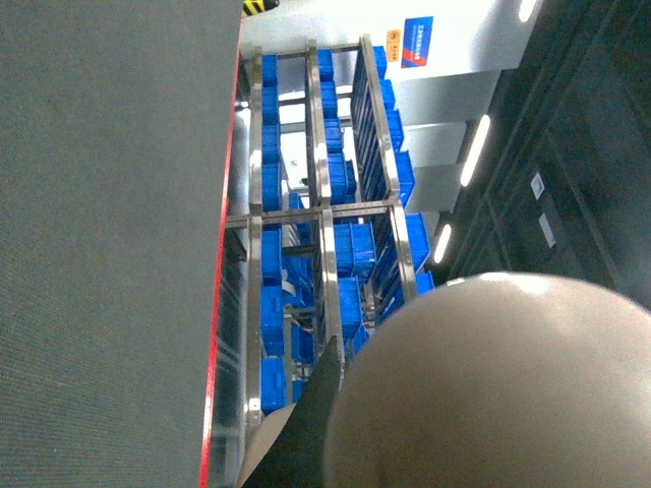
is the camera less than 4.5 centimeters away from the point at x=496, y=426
no
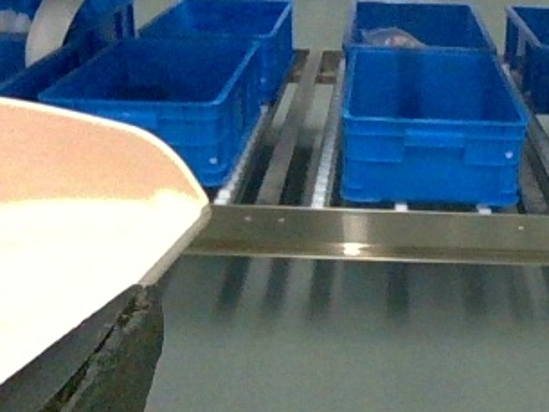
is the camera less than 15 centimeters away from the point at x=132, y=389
yes
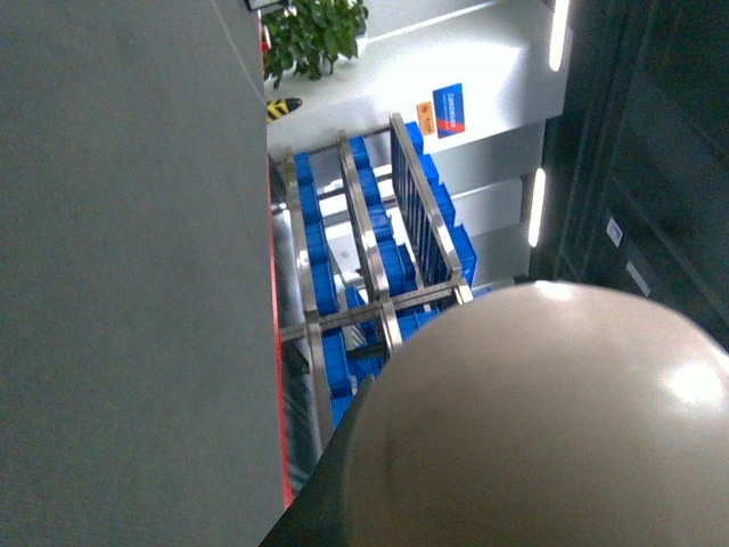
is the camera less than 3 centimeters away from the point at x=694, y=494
no
